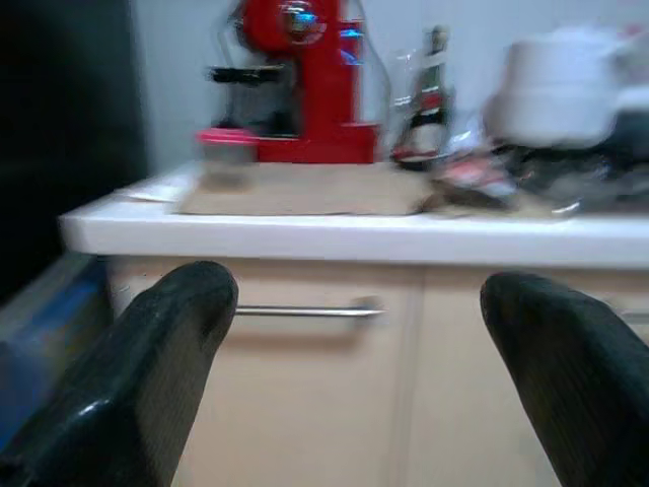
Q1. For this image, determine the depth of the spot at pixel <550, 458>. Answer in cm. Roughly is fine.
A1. It's about 8 cm away.

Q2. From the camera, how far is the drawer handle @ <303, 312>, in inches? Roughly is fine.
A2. Somewhere near 17 in.

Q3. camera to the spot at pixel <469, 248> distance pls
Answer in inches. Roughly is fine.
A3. The depth is 17 in.

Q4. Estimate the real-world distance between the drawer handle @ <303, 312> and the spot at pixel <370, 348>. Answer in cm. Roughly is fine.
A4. It's about 9 cm.

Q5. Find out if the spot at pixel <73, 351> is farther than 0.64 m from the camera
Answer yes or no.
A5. No.

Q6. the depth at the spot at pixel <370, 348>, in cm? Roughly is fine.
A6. Depth: 46 cm.

